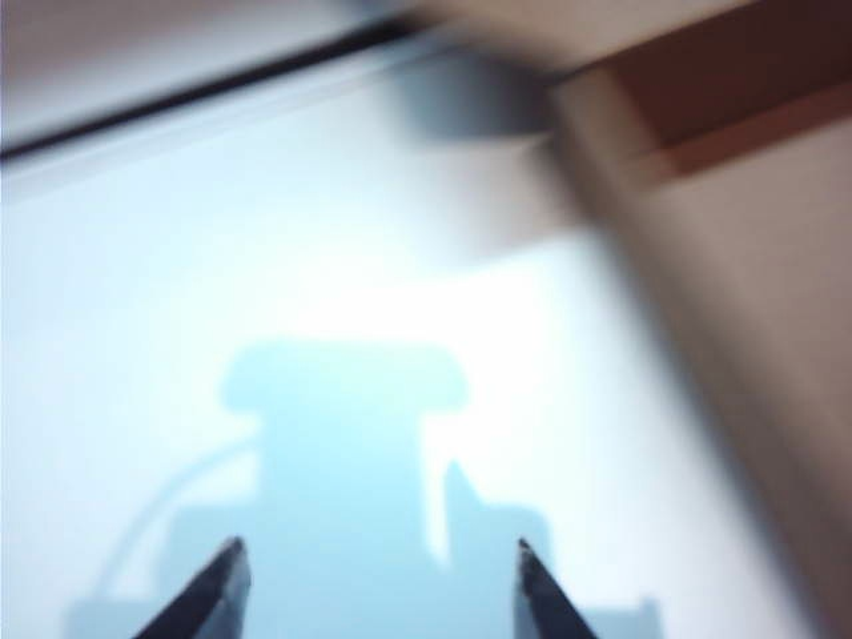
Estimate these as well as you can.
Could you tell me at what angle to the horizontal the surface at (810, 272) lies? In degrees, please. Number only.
1
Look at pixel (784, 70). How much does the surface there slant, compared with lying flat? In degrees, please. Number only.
86
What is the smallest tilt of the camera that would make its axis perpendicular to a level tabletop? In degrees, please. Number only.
20
